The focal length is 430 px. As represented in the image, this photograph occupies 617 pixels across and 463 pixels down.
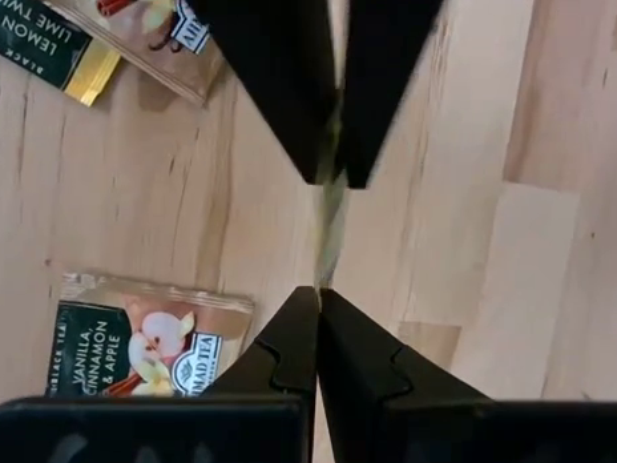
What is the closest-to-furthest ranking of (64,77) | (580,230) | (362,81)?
(362,81) < (64,77) < (580,230)

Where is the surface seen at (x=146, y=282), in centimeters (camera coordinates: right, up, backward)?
(-6.6, -2.1, -17.3)

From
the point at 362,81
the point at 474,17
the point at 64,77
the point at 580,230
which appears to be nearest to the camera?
the point at 362,81

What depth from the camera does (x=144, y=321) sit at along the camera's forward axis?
17.1 centimetres

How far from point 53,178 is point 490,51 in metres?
0.193

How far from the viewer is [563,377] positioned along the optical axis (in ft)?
0.729

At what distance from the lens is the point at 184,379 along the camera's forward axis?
174 millimetres

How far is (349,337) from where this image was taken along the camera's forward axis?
0.260 feet

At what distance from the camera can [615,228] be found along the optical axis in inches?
8.71

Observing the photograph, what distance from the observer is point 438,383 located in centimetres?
6.3

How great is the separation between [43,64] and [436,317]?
0.640 ft

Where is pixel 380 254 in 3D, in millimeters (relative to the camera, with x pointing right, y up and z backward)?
(32, -10, -194)

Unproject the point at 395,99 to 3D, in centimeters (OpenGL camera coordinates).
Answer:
(1.2, 1.9, -6.3)

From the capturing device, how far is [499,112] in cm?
20.1

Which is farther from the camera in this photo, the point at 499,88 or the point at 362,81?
the point at 499,88

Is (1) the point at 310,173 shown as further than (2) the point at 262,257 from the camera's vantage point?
No

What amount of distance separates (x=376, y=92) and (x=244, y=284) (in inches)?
5.19

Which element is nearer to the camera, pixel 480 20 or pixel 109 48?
pixel 109 48

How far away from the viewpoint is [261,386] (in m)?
0.059

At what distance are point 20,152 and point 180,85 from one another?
66 millimetres

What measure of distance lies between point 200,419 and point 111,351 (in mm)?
156

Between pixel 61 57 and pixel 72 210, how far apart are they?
5.8cm

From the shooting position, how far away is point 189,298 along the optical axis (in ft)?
0.576
